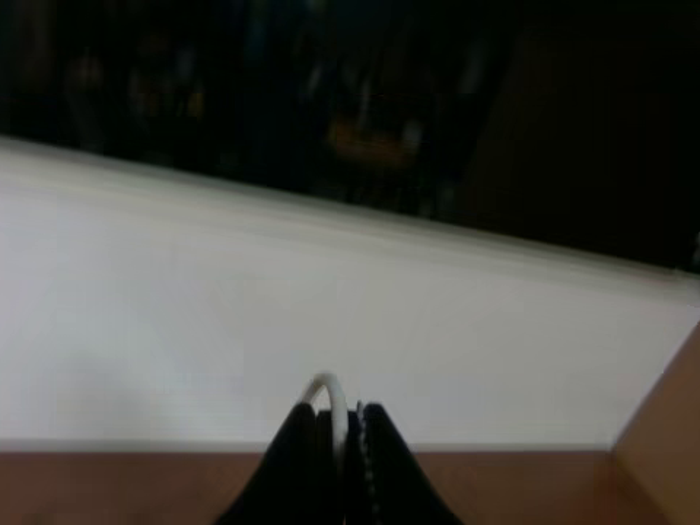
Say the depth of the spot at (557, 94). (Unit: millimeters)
Around 1089 millimeters
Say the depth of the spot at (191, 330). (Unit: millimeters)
Around 568 millimeters
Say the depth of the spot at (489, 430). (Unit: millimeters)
Around 838 millimeters
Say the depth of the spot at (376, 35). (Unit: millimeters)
Around 1128 millimeters
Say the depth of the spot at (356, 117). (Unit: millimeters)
Around 1201 millimeters
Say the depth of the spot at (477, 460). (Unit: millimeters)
Around 833 millimeters
